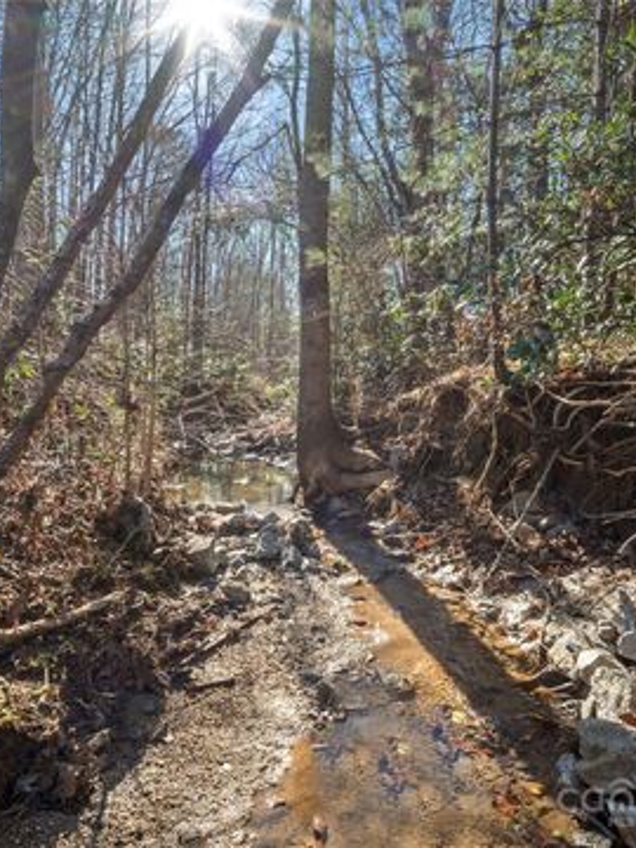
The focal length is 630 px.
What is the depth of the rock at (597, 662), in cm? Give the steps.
Edges: (572, 676), (616, 657)
Physical span ≈ 25.1 cm
Span in the image = √((616 - 572)² + (676 - 657)²) = 48 px
Distance = focal length × physical span / span in the image = 630 × 25.1 / 48 = 329.4 cm
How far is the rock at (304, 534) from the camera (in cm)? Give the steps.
Edges: (295, 519), (312, 556)
Physical span ≈ 36.9 cm
Span in the image = √((312 - 295)² + (556 - 519)²) = 41 px
Distance = focal length × physical span / span in the image = 630 × 36.9 / 41 = 567.0 cm
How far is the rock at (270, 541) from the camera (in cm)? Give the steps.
Edges: (269, 524), (269, 562)
Physical span ≈ 33.4 cm
Span in the image = 562 - 524 = 38 px
Distance = focal length × physical span / span in the image = 630 × 33.4 / 38 = 553.7 cm
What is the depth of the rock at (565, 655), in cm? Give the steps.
Edges: (576, 633), (554, 670)
Physical span ≈ 24.5 cm
Span in the image = √((576 - 554)² + (670 - 633)²) = 43 px
Distance = focal length × physical span / span in the image = 630 × 24.5 / 43 = 359.0 cm
